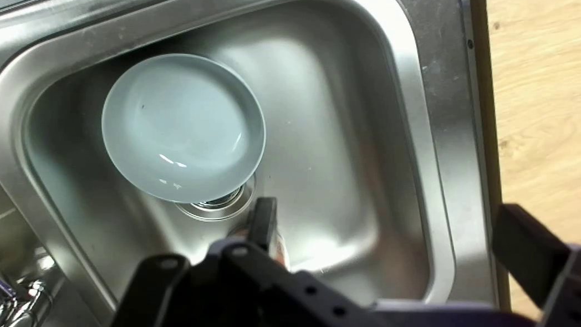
How much distance separates the camera from the spot at (312,14) (inches)?
Answer: Roughly 19.6 inches
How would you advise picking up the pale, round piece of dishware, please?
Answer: Grip it gently but firmly by the rim, as it could be slippery or breakable.
Depth reading at the drain @ (237,204) (inches)?
Answer: Roughly 22.6 inches
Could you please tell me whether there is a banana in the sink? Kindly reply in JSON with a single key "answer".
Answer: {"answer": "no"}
Measure how far the spot at (354,187) and the spot at (147,246) are from each other. [inches]
Answer: Roughly 12.1 inches
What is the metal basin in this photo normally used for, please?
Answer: Washing dishes
Straight-line distance, the drain @ (237,204) to the spot at (312,14) (inches)?
Answer: Roughly 10.6 inches
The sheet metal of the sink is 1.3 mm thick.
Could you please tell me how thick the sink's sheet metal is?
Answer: 1.3 mm
